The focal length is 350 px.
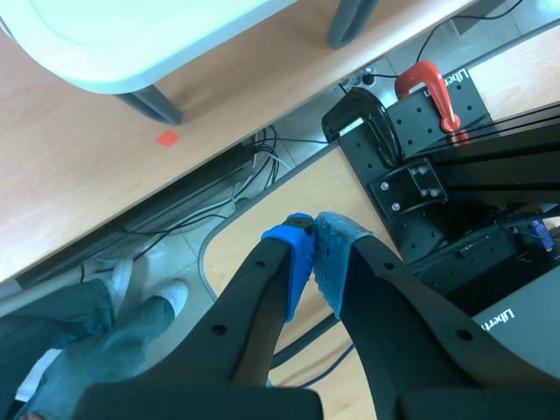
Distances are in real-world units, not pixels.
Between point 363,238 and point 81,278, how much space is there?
1.159 meters

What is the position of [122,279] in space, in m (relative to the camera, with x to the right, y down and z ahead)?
(-0.524, 0.202, 1.115)

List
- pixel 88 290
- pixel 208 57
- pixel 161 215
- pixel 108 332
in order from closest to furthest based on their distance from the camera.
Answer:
pixel 208 57, pixel 161 215, pixel 108 332, pixel 88 290

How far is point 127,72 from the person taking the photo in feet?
0.741

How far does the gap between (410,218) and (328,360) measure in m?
0.221

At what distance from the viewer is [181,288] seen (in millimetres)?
1189

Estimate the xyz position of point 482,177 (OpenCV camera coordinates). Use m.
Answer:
(0.182, -0.037, 0.311)

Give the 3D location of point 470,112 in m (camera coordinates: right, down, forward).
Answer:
(0.243, -0.136, 0.442)

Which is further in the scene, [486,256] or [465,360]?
[486,256]

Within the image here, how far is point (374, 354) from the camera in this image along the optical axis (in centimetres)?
9.2

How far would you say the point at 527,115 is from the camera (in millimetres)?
280

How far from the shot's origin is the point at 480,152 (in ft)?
0.976

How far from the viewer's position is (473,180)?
0.326m

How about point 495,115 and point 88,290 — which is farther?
point 88,290

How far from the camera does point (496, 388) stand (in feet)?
0.180

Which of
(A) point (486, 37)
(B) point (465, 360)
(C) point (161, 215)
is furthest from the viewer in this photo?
(A) point (486, 37)

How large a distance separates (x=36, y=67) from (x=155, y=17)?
1.023 feet

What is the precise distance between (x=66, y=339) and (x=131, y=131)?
830 millimetres

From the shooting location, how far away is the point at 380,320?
89mm

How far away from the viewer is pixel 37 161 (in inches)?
17.24

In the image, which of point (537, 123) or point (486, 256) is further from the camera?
point (486, 256)

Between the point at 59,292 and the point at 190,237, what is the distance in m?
0.413
